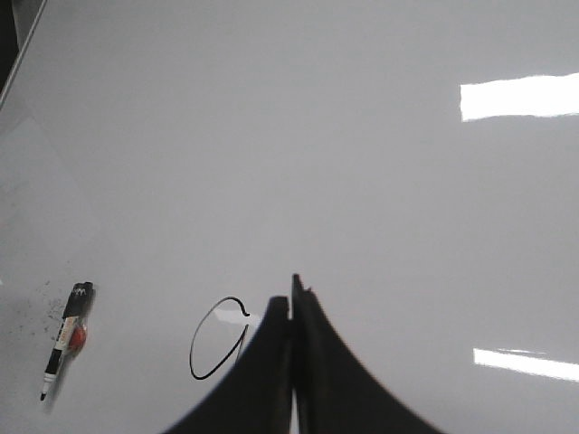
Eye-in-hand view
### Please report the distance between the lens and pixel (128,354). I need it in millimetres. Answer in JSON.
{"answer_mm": 527}

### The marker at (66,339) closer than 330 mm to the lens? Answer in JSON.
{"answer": false}

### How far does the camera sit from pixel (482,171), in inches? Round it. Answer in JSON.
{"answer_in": 17}

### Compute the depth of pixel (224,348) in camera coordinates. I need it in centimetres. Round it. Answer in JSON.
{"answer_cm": 48}

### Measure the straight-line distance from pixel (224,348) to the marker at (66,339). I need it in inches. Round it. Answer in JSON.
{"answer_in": 8}

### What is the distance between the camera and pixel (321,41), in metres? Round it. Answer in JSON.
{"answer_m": 0.57}

